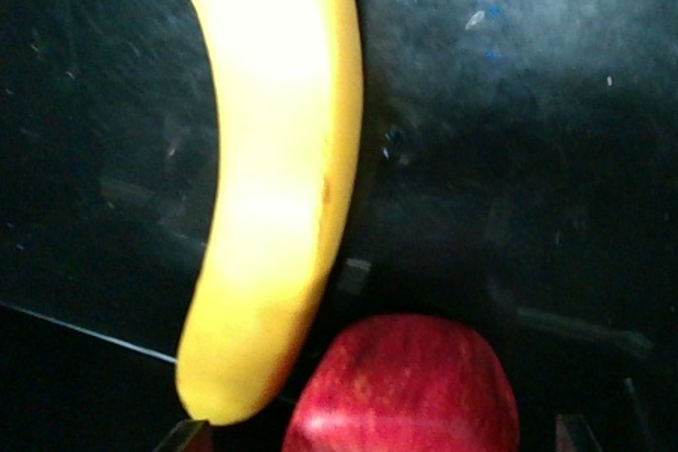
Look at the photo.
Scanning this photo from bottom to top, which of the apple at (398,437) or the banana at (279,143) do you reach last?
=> the banana
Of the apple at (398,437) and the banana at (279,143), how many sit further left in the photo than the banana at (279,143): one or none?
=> none
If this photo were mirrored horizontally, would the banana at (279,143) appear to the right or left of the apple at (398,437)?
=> right
